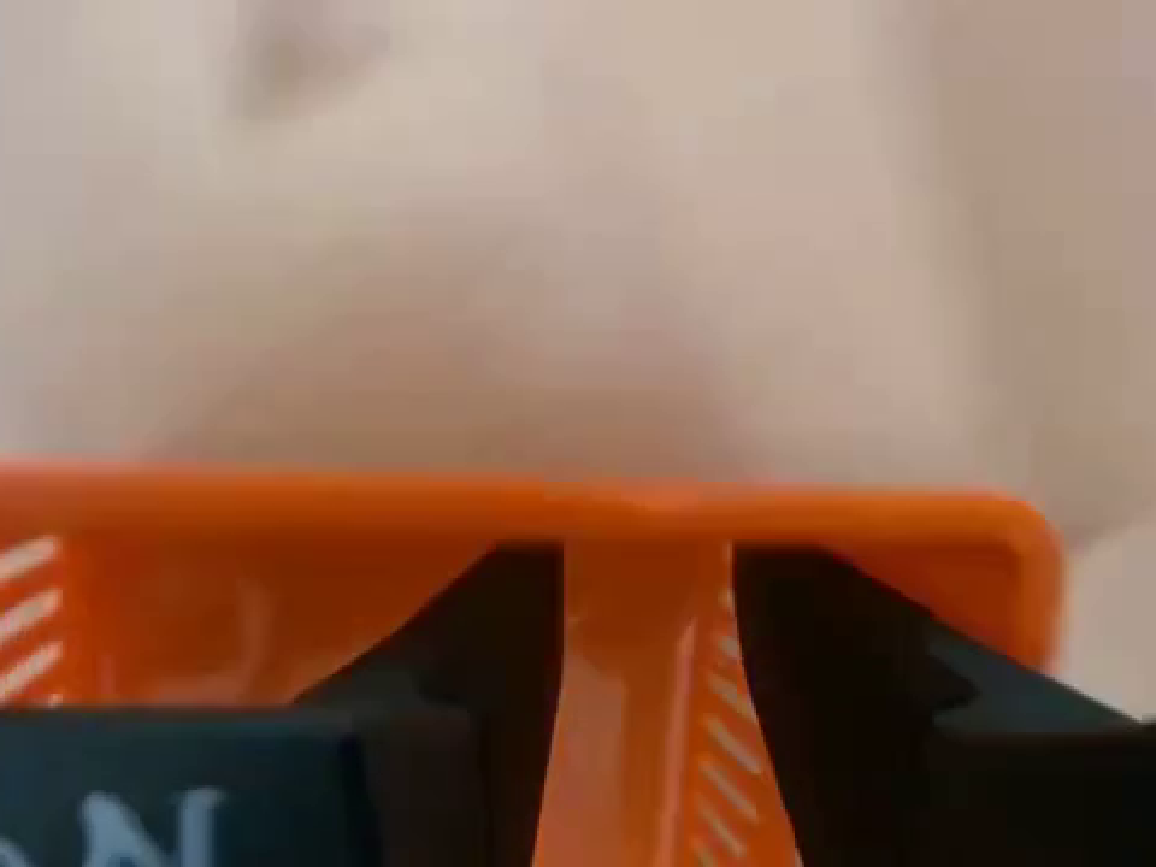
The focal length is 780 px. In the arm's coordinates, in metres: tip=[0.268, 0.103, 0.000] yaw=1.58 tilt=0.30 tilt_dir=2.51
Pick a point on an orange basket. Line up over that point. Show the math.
Orange basket: pixel (641, 651)
Where the gripper would land: (628, 539)
Gap right in the picture ≈ 0.002 m
Gap up in the picture ≈ -0.019 m
Picture right, in the arm's axes = (cos(yaw), sin(yaw)) = (cos(1.58), sin(1.58)) = (-0.009, 1.000)
Picture up, in the arm's axes = (-sin(yaw), cos(yaw)) = (-1.000, -0.009)
Move = gap right * picture right + gap up * picture up = 0.002 * (-0.009, 1.000) + (-0.019) * (-1.000, -0.009) = (0.019, 0.002) m
Target = tip + move = (0.268, 0.103) + (0.019, 0.002) = (0.287, 0.105) m
Distance to move = sqrt(0.019^2 + 0.002^2) = 0.019 m
Lined up to begin with (within 0.02 m)? 0.019 < 0.02, so yes
